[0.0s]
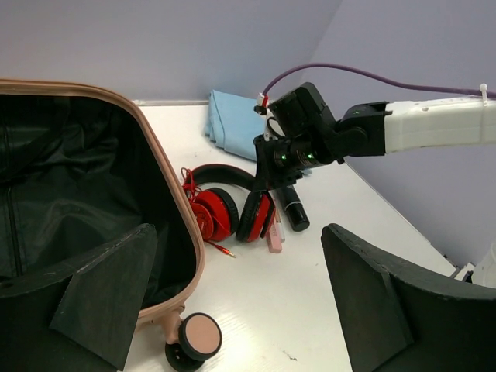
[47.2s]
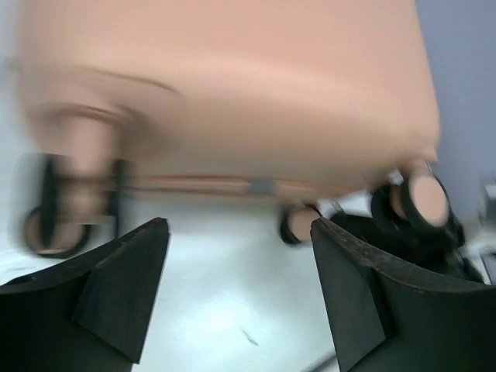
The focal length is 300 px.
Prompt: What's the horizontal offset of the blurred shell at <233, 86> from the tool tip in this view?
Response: 0.4 centimetres to the left.

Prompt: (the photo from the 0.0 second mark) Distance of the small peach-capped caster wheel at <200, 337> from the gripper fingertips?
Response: ~26.2 centimetres.

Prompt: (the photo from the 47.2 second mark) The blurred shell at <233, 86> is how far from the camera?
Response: ~18.5 centimetres.

